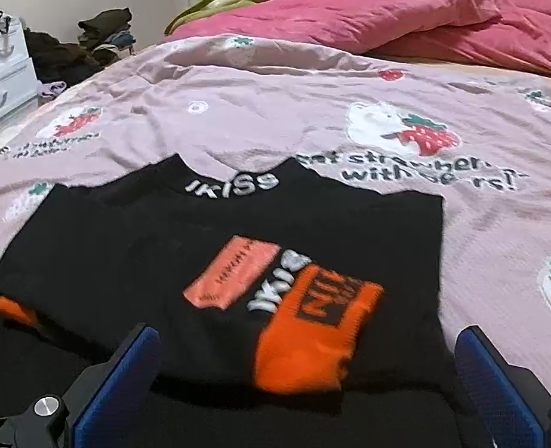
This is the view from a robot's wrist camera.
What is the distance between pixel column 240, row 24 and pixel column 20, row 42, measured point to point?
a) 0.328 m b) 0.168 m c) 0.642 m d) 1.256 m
d
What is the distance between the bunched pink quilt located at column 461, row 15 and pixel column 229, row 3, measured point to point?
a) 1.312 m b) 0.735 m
b
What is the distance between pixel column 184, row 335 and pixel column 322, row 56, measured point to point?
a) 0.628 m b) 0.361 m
a
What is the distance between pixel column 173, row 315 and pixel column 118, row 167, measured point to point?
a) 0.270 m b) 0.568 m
a
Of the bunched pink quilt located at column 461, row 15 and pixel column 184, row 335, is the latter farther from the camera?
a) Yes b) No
b
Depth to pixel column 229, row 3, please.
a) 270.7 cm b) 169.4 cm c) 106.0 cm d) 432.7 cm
c
